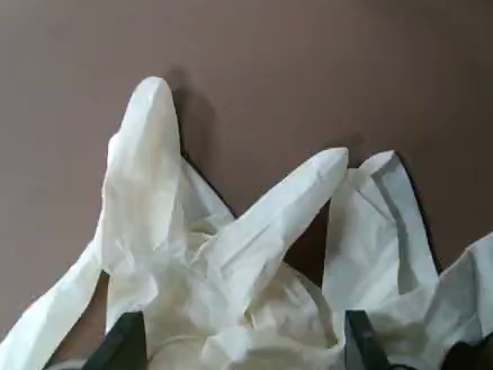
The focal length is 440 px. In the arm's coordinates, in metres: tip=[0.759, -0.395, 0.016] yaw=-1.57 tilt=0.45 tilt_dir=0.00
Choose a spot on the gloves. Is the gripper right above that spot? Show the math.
Gloves: pixel (248, 292)
Spot straight below the gripper: (247, 322)
Error right in the picture ≈ 0.001 m
Error up in the picture ≈ 0.010 m
Picture right, in the arm's axes = (cos(yaw), sin(yaw)) = (cos(-1.57), sin(-1.57)) = (0.001, -1.000)
Picture up, in the arm's axes = (-sin(yaw), cos(yaw)) = (1.000, 0.001)
Move = error right × picture right + error up × picture up = 0.001 × (0.001, -1.000) + 0.010 × (1.000, 0.001) = (0.010, -0.001) m
New position = tip + move = (0.759, -0.395) + (0.010, -0.001) = (0.769, -0.396) m
Distance to move = √(0.010² + (-0.001)²) = 0.010 m
Lined up (within 0.02 m)? 0.010 < 0.02, so yes
